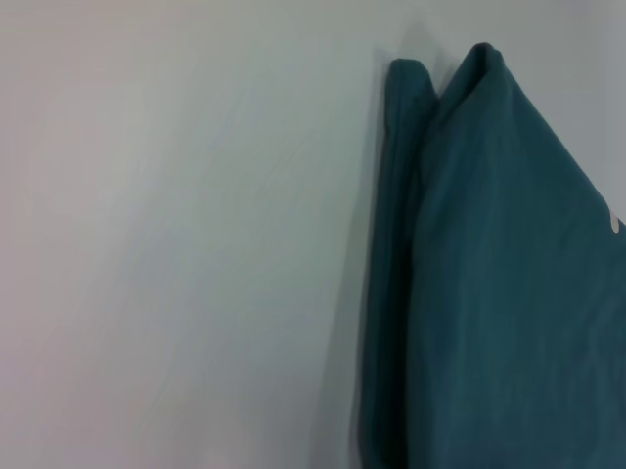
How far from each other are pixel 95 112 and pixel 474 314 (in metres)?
0.19

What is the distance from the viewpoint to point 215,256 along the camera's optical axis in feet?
0.66

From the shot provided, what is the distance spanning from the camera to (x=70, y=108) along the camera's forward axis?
0.584ft

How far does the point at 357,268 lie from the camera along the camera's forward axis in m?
0.25

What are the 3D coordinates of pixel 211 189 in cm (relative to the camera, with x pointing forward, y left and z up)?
(20.5, 3.3, 1.7)

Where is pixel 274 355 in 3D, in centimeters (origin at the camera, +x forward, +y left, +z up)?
(20.8, 1.1, -4.1)

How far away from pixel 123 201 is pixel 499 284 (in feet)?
0.67

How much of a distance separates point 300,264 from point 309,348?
0.03 metres

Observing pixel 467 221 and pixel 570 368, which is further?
pixel 570 368

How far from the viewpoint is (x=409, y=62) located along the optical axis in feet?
1.06

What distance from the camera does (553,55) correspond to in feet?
1.61

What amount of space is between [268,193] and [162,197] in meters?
0.04

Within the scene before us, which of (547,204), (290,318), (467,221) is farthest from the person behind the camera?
(547,204)

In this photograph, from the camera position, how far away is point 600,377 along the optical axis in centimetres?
35.9

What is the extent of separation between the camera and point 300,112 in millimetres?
248

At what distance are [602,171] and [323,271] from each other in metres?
0.35

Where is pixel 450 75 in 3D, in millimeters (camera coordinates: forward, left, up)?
(357, -86, 97)

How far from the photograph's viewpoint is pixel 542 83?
0.45 m

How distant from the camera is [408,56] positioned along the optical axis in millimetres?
327

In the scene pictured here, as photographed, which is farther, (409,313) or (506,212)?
(506,212)

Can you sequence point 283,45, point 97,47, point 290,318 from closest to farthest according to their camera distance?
point 97,47
point 290,318
point 283,45

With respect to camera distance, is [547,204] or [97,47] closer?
[97,47]

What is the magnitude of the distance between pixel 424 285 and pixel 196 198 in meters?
0.12
